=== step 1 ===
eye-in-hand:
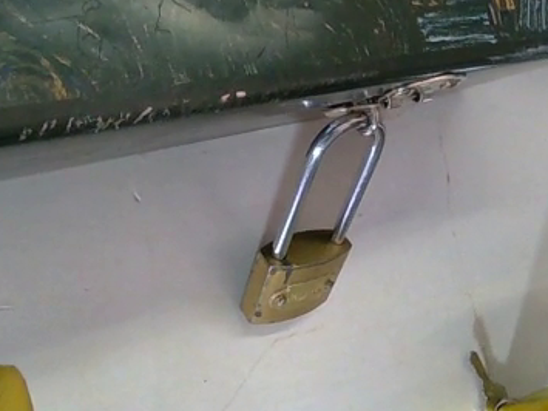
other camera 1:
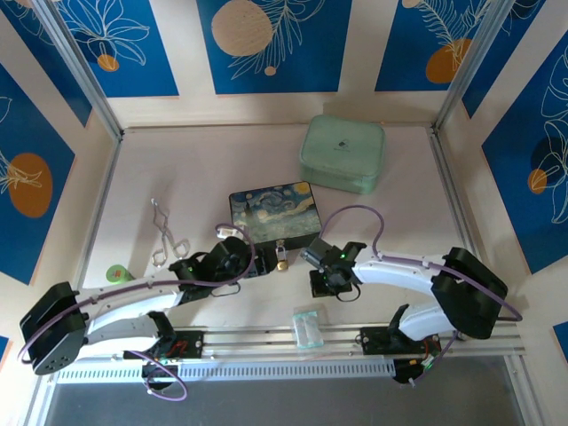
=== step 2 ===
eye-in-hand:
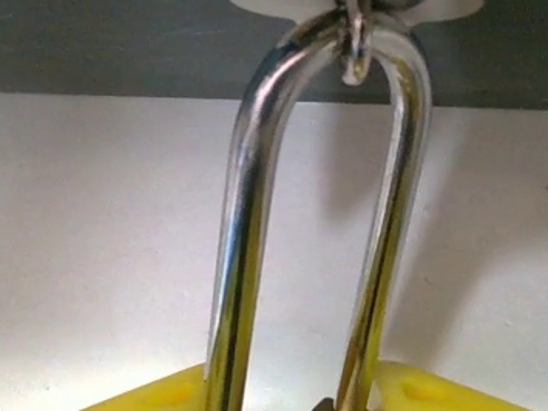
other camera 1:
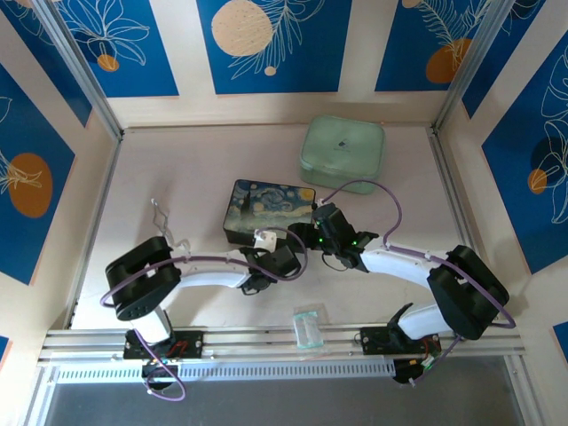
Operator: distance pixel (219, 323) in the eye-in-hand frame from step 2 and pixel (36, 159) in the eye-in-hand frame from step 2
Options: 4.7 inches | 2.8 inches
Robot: 2.8 inches
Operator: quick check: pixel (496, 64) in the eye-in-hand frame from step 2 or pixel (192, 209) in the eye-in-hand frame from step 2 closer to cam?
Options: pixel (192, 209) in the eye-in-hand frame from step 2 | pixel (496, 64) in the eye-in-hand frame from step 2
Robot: pixel (496, 64) in the eye-in-hand frame from step 2
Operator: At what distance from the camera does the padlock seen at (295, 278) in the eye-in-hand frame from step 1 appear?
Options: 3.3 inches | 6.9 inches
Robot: 6.9 inches
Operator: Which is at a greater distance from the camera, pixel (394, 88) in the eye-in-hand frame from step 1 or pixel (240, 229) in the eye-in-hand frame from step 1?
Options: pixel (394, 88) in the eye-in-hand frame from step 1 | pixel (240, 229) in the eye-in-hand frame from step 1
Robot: pixel (240, 229) in the eye-in-hand frame from step 1
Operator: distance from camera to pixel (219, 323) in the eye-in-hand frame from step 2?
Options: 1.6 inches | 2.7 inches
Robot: 2.7 inches
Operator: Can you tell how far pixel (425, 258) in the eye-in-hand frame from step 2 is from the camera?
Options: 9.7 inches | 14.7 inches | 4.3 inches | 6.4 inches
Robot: 4.3 inches
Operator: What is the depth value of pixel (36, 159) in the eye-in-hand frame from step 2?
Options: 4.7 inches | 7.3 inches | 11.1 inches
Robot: 4.7 inches
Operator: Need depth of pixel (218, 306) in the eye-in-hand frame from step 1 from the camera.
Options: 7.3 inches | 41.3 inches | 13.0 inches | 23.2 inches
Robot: 7.3 inches
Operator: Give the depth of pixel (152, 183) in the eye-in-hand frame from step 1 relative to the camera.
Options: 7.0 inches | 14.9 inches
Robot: 7.0 inches
